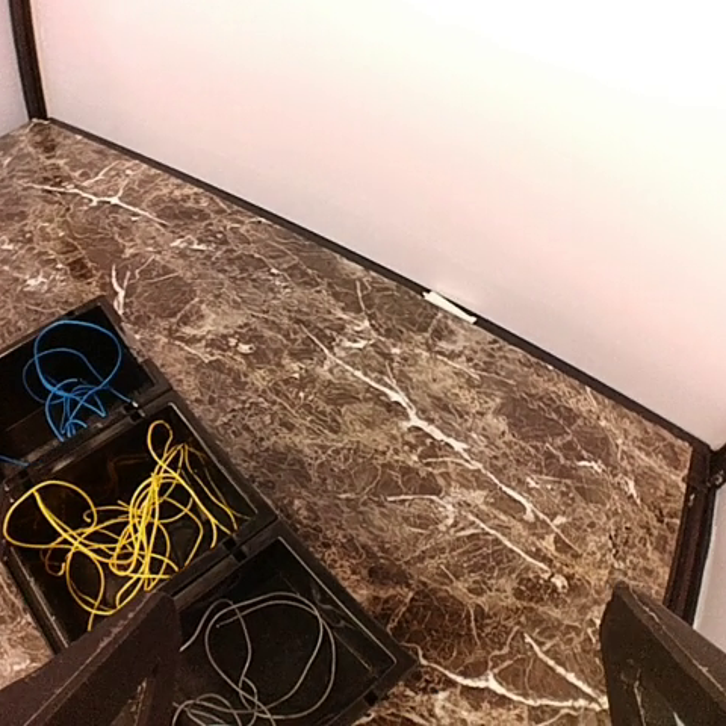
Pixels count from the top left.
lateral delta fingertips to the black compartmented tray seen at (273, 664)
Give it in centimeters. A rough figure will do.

8 cm to the left

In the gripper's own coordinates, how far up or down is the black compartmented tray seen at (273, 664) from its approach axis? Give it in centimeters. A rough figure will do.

23 cm down

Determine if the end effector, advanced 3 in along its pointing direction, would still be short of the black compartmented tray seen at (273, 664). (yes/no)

Yes

